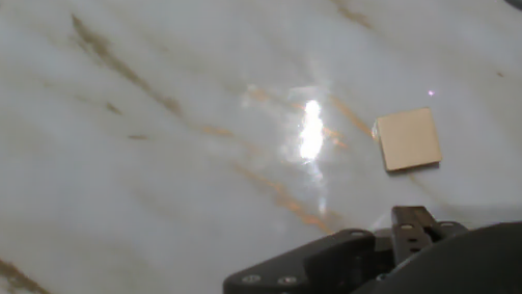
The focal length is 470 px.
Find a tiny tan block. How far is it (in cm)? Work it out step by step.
Pixel: (407, 128)
Opposite edges: (381, 145), (436, 133)
Span in pixels = sqrt((436 - 381)^2 + (145 - 133)^2) = 56 px
Actual span: about 3.0 cm
Depth = focal length * actual span / span in pixels = 470 * 3.0 / 56 = 25.2 cm
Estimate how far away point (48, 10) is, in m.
0.301
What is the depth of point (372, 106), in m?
0.283
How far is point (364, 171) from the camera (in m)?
0.277
